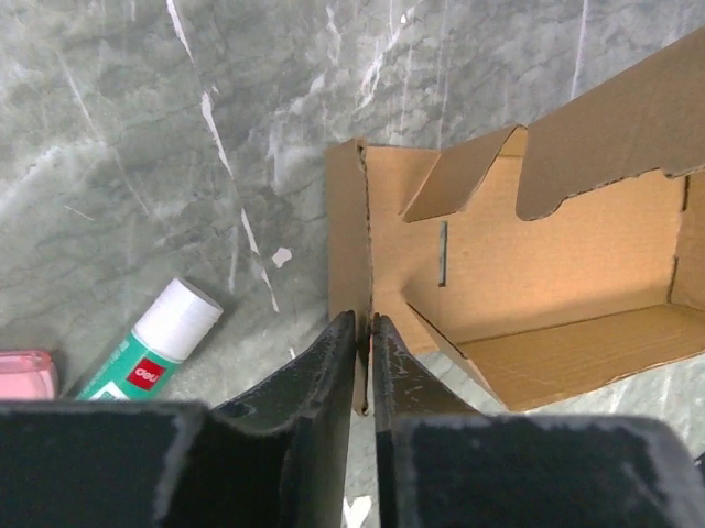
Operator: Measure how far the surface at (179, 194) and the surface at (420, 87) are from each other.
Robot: around 10.4 centimeters
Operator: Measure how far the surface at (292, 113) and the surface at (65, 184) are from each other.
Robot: around 7.8 centimeters
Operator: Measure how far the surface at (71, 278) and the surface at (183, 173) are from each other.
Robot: around 4.9 centimeters
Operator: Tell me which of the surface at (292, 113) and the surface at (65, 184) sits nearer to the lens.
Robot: the surface at (65, 184)
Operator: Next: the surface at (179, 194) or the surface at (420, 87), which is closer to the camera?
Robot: the surface at (179, 194)
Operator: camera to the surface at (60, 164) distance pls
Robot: around 15.2 centimeters
